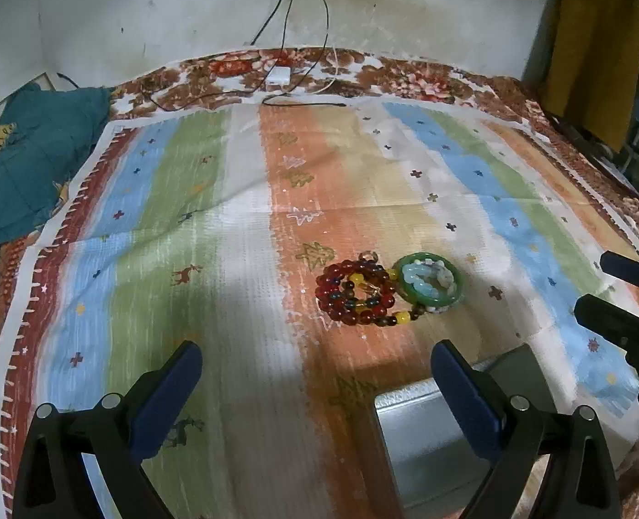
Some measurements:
(1) I want to know how far the spot at (x=221, y=82) is from the camera. Reply in plain English.
Solution: From where the picture was taken, the spot at (x=221, y=82) is about 65.6 centimetres away.
(2) What depth would a depth sensor at the camera report for the spot at (x=268, y=155)? Reply in plain English.
Solution: The spot at (x=268, y=155) sits 43.0 centimetres from the camera.
(3) i need the depth for the spot at (x=110, y=185)
Reply in plain English.
Solution: The spot at (x=110, y=185) sits 37.6 centimetres from the camera.
(4) Range to the spot at (x=77, y=256)? Reply in plain English.
Solution: The spot at (x=77, y=256) is at a depth of 26.9 centimetres.
(5) Estimate how far from the lens the spot at (x=236, y=140) is. Reply in plain English.
Solution: The estimated depth of the spot at (x=236, y=140) from the camera is 45.9 centimetres.
